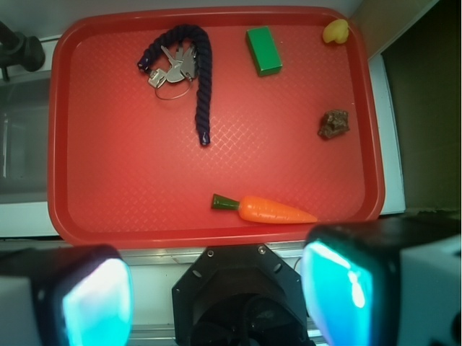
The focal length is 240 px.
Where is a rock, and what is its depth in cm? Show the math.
Position in the image: (333, 124)
Edge pixels: (320, 124), (348, 124)
Apparent size = 348 − 320 = 28 px
Real size ≈ 3.5 cm
Depth = focal length × real size / apparent size = 240 × 3.5 / 28 = 30.0 cm
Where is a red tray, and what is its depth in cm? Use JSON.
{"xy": [216, 223], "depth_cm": 29.1}
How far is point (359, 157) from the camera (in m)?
0.303
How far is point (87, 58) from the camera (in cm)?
30.8
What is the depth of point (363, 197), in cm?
29.8
